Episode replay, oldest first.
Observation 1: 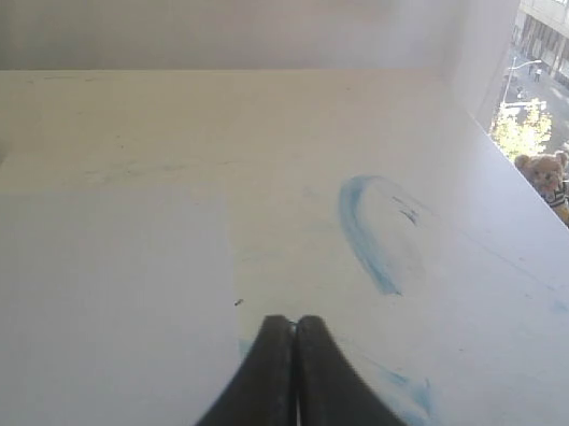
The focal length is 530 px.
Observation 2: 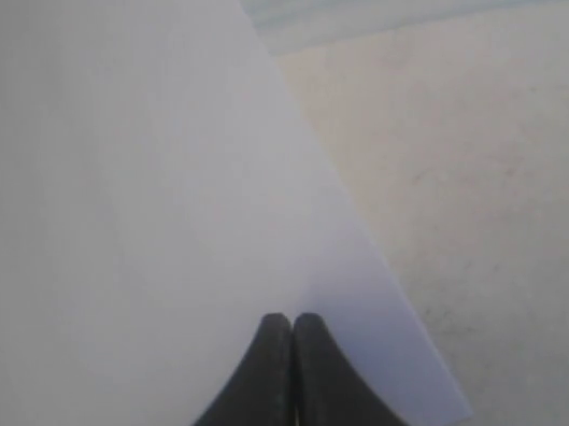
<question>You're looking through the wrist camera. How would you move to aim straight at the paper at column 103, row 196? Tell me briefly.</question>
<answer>Roughly 5.4 cm left and 2.4 cm up.</answer>
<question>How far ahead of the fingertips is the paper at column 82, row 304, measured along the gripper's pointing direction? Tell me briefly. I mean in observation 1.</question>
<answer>I'd say 19.7 cm.</answer>
